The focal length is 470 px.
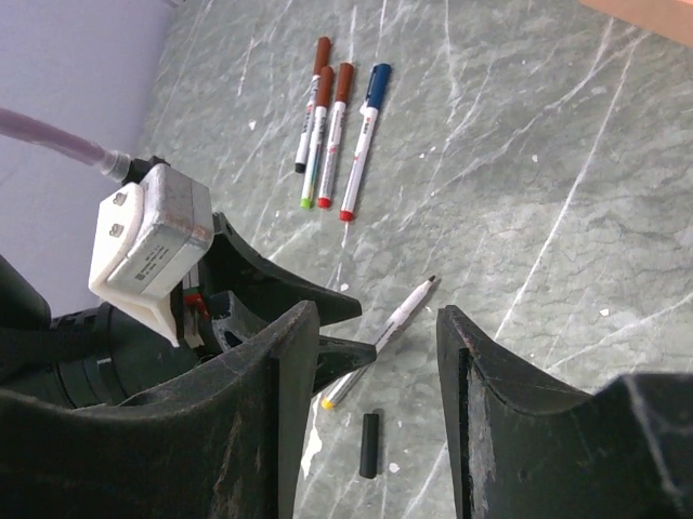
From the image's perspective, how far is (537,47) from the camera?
0.308 m

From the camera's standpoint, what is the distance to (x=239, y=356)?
0.105 metres

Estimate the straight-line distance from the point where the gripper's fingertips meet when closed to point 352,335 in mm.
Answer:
222

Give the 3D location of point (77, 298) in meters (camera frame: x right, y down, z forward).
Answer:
(-0.396, 0.059, 0.738)

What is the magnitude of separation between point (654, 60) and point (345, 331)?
0.276m

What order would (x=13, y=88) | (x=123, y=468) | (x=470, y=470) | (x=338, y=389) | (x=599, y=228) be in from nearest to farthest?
1. (x=123, y=468)
2. (x=470, y=470)
3. (x=599, y=228)
4. (x=338, y=389)
5. (x=13, y=88)

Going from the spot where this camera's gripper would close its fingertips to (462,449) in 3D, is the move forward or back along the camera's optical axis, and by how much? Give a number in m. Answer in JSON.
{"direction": "back", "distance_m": 0.047}

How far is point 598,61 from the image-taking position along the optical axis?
0.275 metres

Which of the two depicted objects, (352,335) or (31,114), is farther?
(31,114)

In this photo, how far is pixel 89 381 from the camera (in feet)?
0.777

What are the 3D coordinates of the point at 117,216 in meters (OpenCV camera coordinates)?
(-0.089, -0.017, 0.193)

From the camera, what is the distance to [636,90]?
25.5cm

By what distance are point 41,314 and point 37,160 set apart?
0.583m

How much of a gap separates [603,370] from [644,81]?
16.7 centimetres

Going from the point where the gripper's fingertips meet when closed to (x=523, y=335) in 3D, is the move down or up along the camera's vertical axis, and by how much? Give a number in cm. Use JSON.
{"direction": "down", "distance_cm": 2.8}

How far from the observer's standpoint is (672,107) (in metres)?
0.239

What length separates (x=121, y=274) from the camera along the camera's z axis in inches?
7.42

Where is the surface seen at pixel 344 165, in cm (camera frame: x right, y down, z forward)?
(-0.1, -8.3, 42.0)

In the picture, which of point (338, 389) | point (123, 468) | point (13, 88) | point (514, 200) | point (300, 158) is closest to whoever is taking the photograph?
point (123, 468)

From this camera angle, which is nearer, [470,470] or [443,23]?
[470,470]

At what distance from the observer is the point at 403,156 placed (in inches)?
14.64

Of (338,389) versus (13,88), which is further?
(13,88)

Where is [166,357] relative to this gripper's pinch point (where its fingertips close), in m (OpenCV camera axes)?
(-0.095, 0.029, 0.084)

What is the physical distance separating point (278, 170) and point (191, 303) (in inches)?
11.08

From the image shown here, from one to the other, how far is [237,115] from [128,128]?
31.0 centimetres

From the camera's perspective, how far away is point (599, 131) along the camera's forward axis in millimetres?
265

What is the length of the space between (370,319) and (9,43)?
66.8 centimetres
